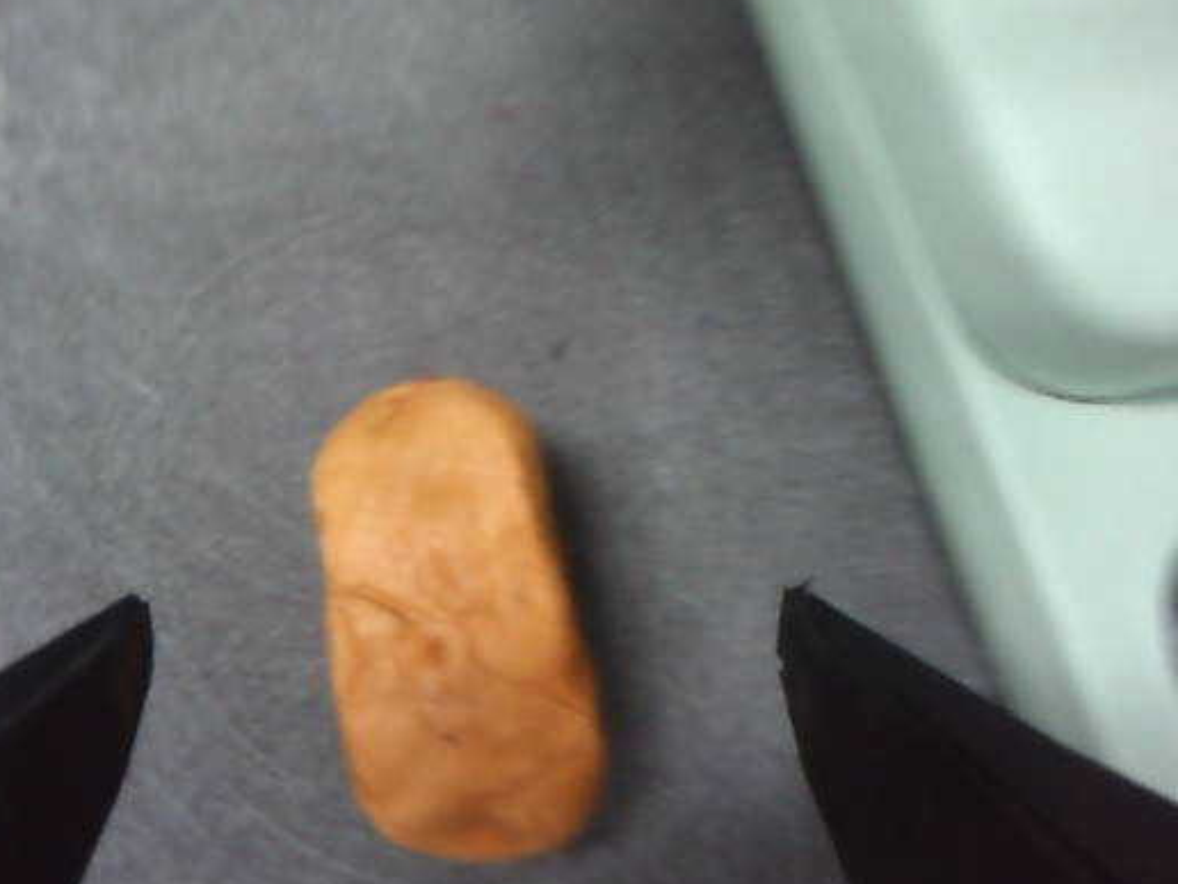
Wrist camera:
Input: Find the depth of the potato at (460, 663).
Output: 19.1 centimeters.
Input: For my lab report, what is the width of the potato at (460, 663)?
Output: 4.6 centimeters.
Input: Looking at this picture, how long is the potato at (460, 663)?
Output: 9.1 centimeters.
